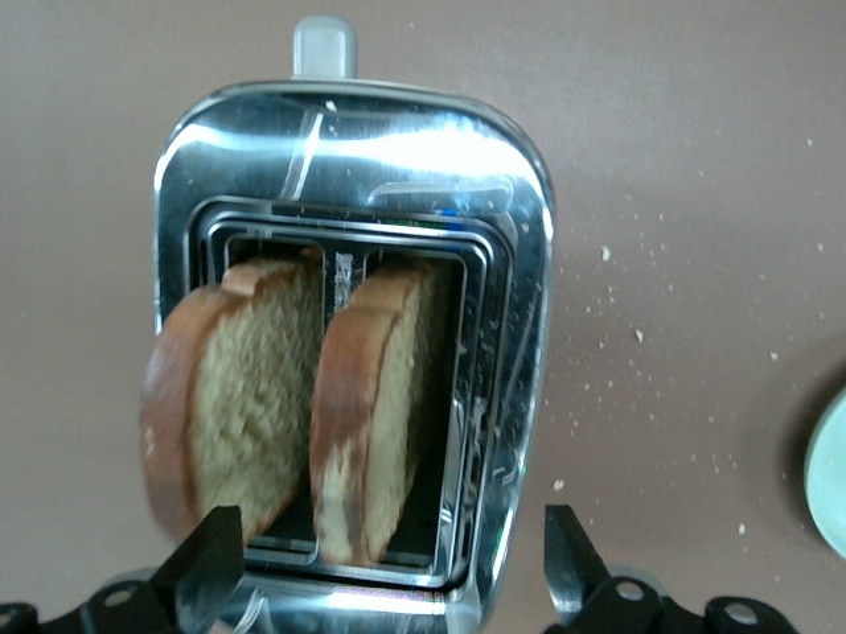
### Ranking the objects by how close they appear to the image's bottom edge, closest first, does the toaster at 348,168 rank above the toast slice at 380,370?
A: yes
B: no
B

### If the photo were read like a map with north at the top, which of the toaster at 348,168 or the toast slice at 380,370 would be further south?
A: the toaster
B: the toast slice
B

